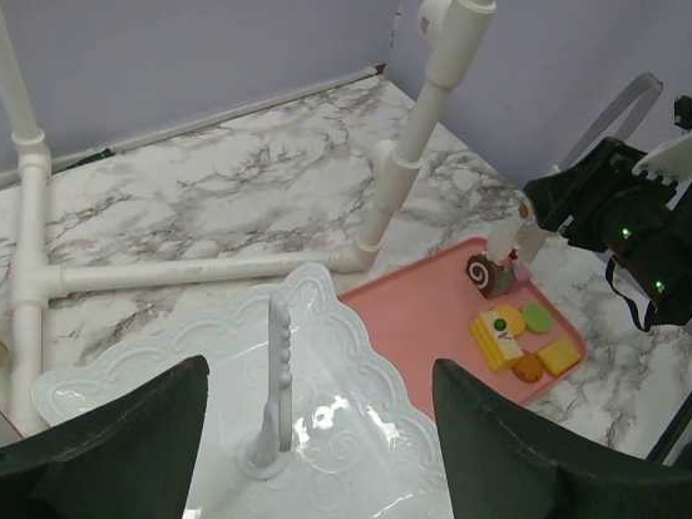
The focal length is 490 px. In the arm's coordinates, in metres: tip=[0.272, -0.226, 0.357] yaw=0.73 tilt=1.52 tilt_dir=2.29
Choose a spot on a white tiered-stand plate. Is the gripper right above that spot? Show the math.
White tiered-stand plate: pixel (355, 513)
Where the gripper would land: (284, 461)
Offset right in the picture ≈ 0.031 m
Offset up in the picture ≈ -0.020 m
Picture right, in the arm's axes = (cos(yaw), sin(yaw)) = (cos(0.73), sin(0.73)) = (0.745, 0.667)
Picture up, in the arm's axes = (-sin(yaw), cos(yaw)) = (-0.667, 0.745)
Move = offset right * picture right + offset up * picture up = 0.031 * (0.745, 0.667) + (-0.020) * (-0.667, 0.745) = (0.036, 0.006) m
Goal = tip + move = (0.272, -0.226) + (0.036, 0.006) = (0.308, -0.220) m
Distance to move = sqrt(0.036^2 + 0.006^2) = 0.036 m
Lined up (within 0.02 m)? 0.036 >= 0.02, so no
